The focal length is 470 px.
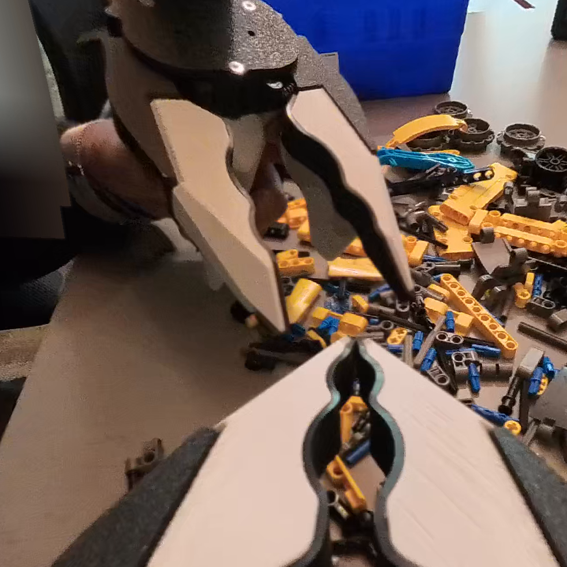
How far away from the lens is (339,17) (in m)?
0.47

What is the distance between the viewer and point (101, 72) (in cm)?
127.2

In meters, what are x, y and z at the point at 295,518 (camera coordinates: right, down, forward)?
(0.002, 0.039, 0.071)

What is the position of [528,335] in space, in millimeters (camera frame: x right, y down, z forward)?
(139, 29, 248)

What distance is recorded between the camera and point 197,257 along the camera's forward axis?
1.142ft

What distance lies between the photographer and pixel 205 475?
0.08 m

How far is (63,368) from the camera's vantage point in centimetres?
28.0

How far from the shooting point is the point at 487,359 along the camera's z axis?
0.781 feet

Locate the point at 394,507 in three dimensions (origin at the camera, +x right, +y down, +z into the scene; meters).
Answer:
(0.018, 0.037, 0.070)

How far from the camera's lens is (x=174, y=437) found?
231 millimetres

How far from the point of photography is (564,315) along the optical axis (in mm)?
244

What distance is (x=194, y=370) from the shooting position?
26.3 cm
